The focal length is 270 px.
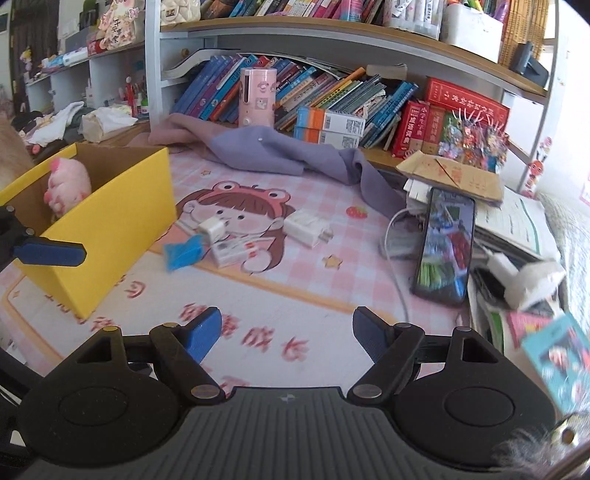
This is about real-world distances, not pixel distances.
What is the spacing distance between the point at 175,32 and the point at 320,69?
427 millimetres

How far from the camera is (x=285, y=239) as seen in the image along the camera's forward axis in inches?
15.18

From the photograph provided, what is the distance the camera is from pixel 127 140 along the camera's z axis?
2.128 ft

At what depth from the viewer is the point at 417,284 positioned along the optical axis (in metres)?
0.316

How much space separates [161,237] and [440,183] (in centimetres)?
41.7

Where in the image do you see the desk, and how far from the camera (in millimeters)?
(295, 292), 312 millimeters

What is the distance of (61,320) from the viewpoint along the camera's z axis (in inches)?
9.33

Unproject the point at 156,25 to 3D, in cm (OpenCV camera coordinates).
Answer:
(-33.2, -56.3, 47.4)

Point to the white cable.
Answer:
(399, 289)

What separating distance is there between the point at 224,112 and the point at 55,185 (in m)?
0.491

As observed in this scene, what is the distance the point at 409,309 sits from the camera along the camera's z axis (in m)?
0.301

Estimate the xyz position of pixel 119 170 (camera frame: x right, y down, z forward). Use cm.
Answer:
(-26.5, -12.0, 37.0)

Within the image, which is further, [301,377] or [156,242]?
[156,242]

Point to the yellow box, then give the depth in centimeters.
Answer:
(122,222), 28.2 centimeters

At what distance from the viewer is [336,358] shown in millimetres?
250

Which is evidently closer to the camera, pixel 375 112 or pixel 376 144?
pixel 375 112

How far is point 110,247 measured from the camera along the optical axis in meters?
0.272

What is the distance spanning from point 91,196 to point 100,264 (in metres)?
0.079

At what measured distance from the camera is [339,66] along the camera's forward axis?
1.786 ft

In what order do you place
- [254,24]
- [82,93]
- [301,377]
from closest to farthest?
[301,377], [254,24], [82,93]
